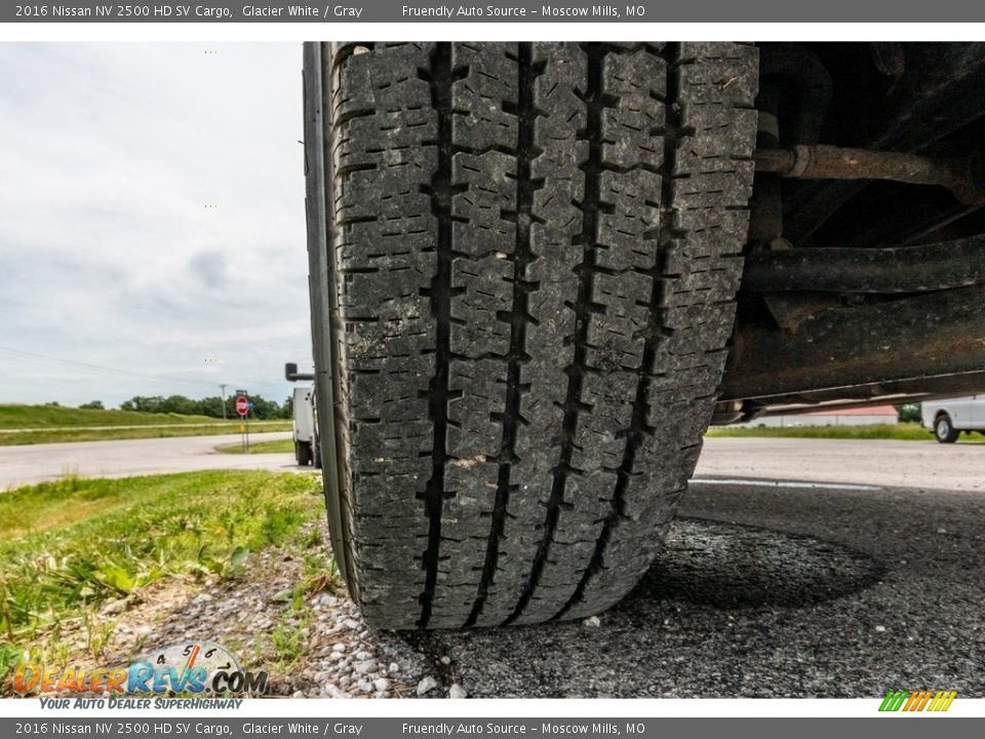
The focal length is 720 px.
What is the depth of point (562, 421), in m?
0.469
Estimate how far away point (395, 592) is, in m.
0.517
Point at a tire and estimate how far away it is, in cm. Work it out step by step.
Position in the image: (523, 314)
Opposite edges: (466, 622), (568, 47)
Span in the image = √((568 − 466)² + (622 − 47)²) = 584 px
Real span ≈ 36.0 cm
Distance = focal length × real span / span in the image = 720 × 36.0 / 584 = 44.4 cm
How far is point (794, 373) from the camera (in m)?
0.561
